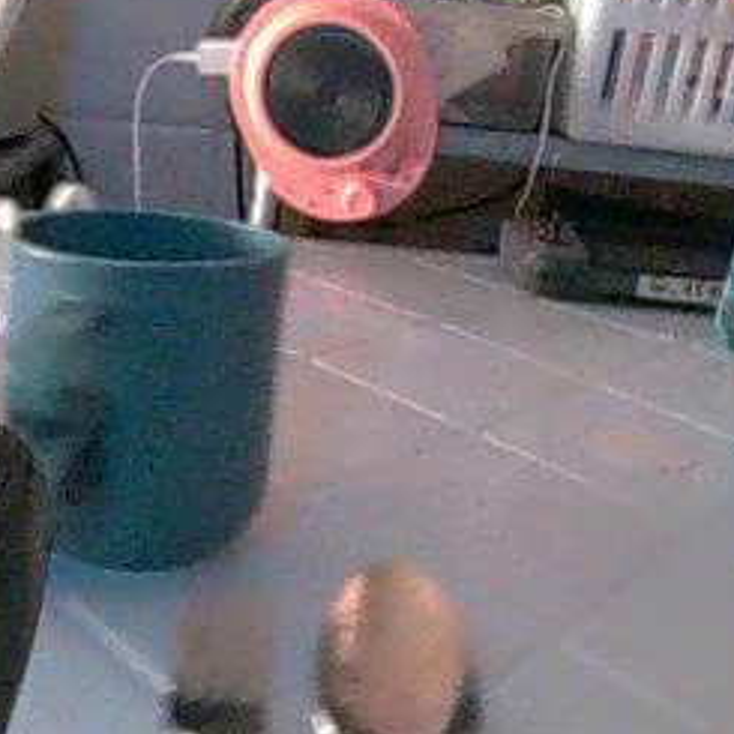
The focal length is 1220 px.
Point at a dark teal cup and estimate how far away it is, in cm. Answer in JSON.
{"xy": [142, 346], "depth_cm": 30.5}
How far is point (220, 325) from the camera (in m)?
0.314
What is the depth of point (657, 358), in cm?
63.5
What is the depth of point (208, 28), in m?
1.011
